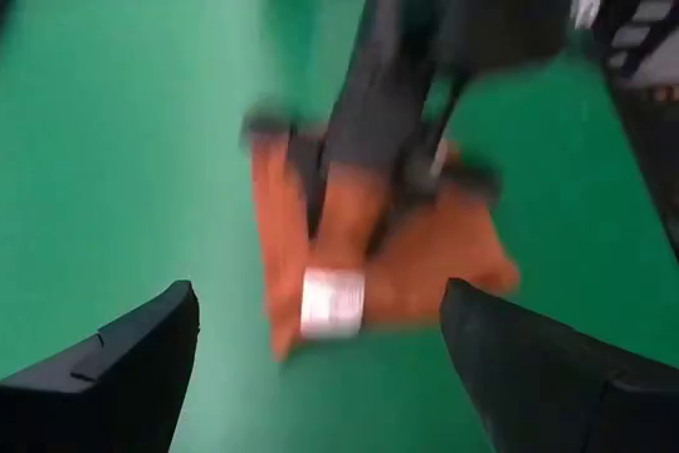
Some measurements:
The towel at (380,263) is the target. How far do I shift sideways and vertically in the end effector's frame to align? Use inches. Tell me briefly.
Move 2.7 inches to the right and 3.1 inches down.
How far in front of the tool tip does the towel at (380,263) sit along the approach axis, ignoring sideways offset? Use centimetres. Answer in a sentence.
Along the tool axis, the towel at (380,263) sits beyond the tool tip by 19.9 centimetres.
